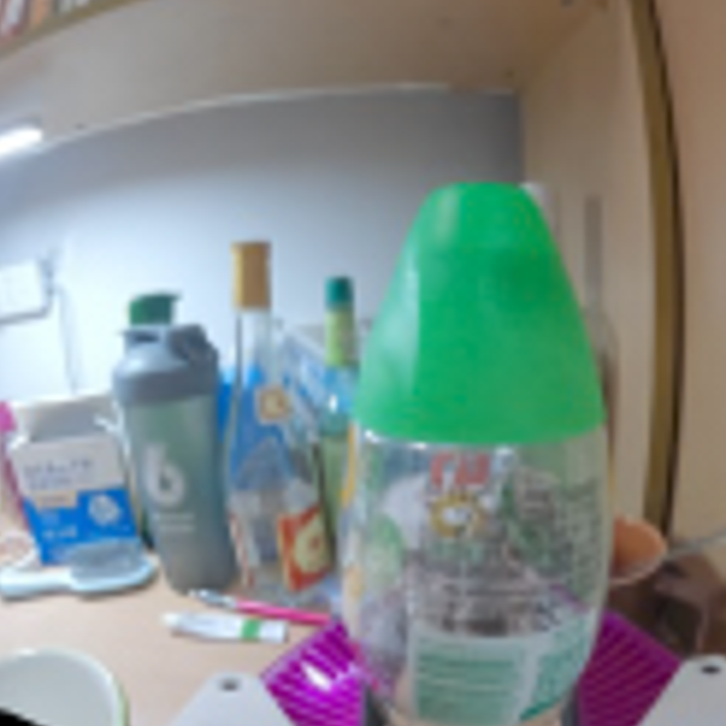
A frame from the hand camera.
please estimate depth for the spot at pixel (658, 168)
[cm] Answer: about 26.0 cm
Give me the depth of the spot at pixel (339, 321). [cm] Answer: about 40.8 cm
From where the camera stands, is the spot at pixel (628, 398) or the spot at pixel (551, 97) closer? Answer: the spot at pixel (628, 398)
